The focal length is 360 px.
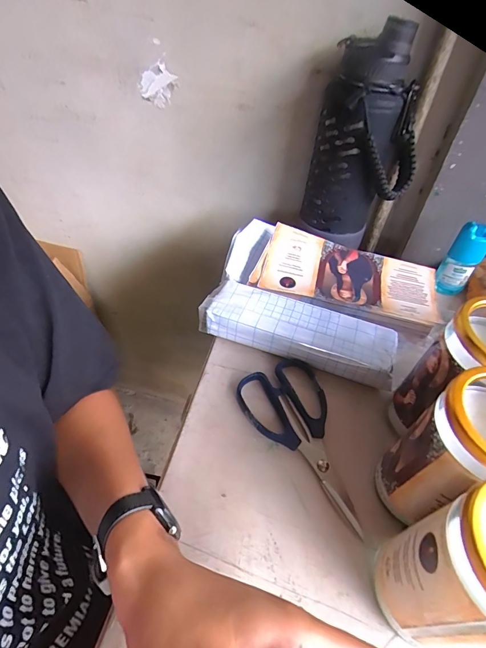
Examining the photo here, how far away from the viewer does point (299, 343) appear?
1.230 feet

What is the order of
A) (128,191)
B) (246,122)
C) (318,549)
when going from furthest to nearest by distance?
1. (128,191)
2. (246,122)
3. (318,549)

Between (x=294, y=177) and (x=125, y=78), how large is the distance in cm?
27.7

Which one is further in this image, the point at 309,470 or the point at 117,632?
the point at 309,470

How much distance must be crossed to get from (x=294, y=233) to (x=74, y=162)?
1.399 feet

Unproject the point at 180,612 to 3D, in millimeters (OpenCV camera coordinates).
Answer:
(-28, 129, 161)

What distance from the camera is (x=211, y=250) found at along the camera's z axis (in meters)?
0.668

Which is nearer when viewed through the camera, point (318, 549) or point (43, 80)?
point (318, 549)

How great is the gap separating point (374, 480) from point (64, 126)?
673mm

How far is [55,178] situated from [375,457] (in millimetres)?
689

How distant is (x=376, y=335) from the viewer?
0.385 metres

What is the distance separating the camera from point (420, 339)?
38.5 cm

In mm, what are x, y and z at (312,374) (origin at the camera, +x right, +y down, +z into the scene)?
(74, 53, 382)

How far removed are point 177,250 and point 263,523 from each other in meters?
0.524

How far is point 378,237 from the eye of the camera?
1.855 feet

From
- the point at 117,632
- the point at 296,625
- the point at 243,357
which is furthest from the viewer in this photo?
the point at 243,357

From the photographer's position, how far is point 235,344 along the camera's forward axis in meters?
0.404

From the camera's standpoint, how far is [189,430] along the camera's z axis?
33.8cm

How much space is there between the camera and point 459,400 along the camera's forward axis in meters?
0.216

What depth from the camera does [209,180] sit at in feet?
1.935

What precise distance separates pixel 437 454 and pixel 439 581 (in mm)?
68

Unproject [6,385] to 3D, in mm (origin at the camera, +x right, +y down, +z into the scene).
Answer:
(-146, 38, 222)
